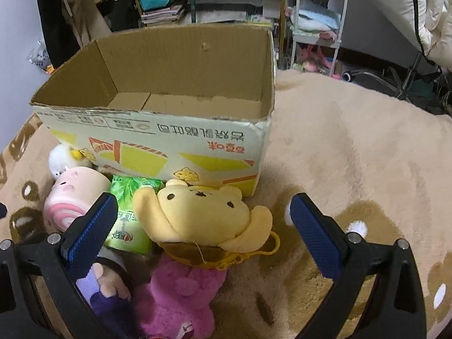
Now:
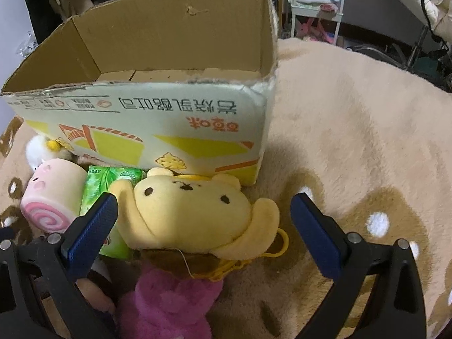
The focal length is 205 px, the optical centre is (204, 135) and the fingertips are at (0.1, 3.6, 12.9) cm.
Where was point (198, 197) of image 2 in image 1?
[209, 202]
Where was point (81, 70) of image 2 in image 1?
[101, 88]
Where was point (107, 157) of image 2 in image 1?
[128, 168]
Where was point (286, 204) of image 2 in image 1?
[278, 212]
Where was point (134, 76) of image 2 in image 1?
[150, 99]
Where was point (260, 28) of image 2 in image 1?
[263, 68]
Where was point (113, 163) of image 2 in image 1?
[131, 173]
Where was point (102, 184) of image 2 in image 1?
[126, 190]
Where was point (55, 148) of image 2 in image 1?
[78, 158]
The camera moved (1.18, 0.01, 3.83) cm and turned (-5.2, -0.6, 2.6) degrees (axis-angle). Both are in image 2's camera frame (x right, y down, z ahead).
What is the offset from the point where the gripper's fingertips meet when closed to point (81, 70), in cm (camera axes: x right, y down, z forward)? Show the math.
Same point in image 1: (101, 88)
Lens distortion: too large to triangulate
Estimated depth ~ 24.0 cm
Right of the camera ~ -17.3 cm
Down from the camera ~ -9.1 cm
From the fingertips = (right, down, depth) - fingertips = (-17.3, -9.1, 24.0) - (0.1, 3.6, 12.9) = (-17.4, -12.7, 11.1) cm
Between the fingers? no
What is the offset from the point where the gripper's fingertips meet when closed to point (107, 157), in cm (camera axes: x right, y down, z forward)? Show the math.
Same point in image 1: (128, 168)
Lens distortion: too large to triangulate
Estimated depth ~ 18.0 cm
Right of the camera ~ -9.3 cm
Down from the camera ~ 2.1 cm
From the fingertips = (right, down, depth) - fingertips = (-9.3, 2.1, 18.0) - (0.1, 3.6, 12.9) = (-9.4, -1.5, 5.1) cm
Between the fingers? no
